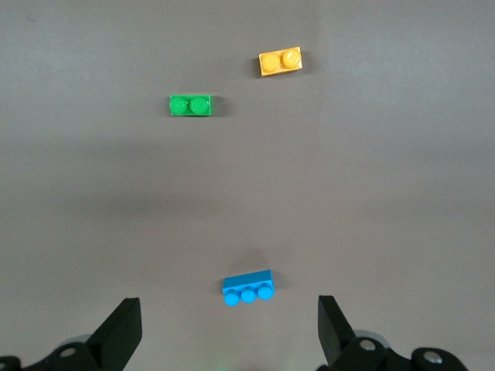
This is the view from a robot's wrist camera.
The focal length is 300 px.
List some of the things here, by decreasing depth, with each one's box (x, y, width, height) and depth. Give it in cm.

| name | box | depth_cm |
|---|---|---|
| blue toy brick | [223, 270, 52, 36] | 57.0 |
| green toy brick | [169, 95, 44, 21] | 46.0 |
| yellow toy brick | [259, 46, 43, 31] | 45.0 |

